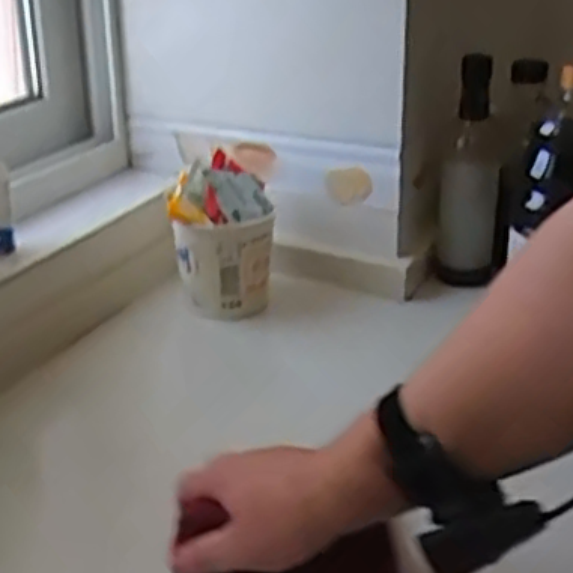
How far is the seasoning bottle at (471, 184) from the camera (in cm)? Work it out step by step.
Edge pixels: (470, 52), (465, 287)
True span ≈ 25.7 cm
Span in the image = √((470 − 465)² + (287 − 52)²) = 235 px
Focal length ≈ 930 px
Depth = focal length × true span / span in the image = 930 × 25.7 / 235 = 101.7 cm
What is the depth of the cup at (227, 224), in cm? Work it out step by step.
Edge pixels: (213, 151), (246, 319)
True span ≈ 18.0 cm
Span in the image = √((246 − 213)² + (319 − 151)²) = 171 px
Depth = focal length × true span / span in the image = 930 × 18.0 / 171 = 97.9 cm
